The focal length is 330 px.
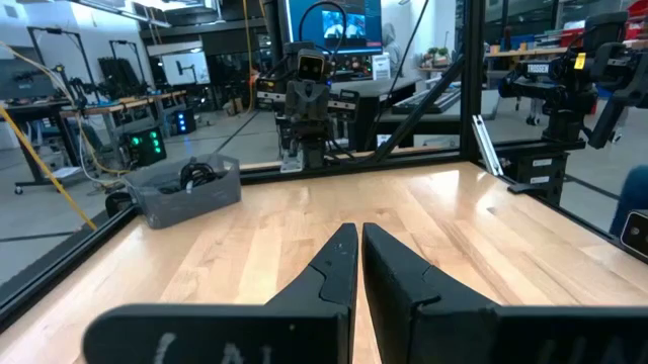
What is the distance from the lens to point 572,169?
2905mm

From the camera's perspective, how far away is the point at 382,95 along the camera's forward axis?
1.059 metres

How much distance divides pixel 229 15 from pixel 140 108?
2058 mm

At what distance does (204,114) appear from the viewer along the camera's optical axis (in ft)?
19.217

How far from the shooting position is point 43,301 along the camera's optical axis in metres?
0.407

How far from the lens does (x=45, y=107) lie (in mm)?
3548

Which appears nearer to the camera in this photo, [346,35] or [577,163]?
[346,35]

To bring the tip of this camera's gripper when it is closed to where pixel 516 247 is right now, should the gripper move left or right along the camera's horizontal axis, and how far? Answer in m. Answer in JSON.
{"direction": "right", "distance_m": 0.233}

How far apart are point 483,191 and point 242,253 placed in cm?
43.2

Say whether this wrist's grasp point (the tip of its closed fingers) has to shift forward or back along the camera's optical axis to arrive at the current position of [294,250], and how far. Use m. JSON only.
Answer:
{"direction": "forward", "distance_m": 0.358}

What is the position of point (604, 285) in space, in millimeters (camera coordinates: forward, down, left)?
(335, 104, -288)

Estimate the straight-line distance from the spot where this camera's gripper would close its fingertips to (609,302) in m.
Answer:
0.345

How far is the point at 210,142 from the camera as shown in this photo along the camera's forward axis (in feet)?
16.486

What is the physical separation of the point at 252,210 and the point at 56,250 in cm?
254.8

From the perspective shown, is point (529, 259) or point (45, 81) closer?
point (529, 259)

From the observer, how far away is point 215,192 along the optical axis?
623mm

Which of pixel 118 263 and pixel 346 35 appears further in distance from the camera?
pixel 346 35

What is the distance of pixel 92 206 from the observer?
3.143 metres

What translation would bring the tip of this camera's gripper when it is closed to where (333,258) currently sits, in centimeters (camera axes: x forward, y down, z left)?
(-3.2, -0.2, 0.9)

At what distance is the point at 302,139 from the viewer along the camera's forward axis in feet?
2.462

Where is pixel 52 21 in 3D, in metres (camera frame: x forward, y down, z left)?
(4.424, -2.226, 3.743)

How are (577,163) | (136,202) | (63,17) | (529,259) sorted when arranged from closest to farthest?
(529,259), (136,202), (577,163), (63,17)

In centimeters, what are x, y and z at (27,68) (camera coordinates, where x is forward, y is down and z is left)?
(361.6, -130.0, 333.0)

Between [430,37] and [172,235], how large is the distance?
18.594 ft

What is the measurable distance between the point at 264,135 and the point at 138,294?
4861 mm

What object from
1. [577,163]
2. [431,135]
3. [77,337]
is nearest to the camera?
[77,337]

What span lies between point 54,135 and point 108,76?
117.0 centimetres
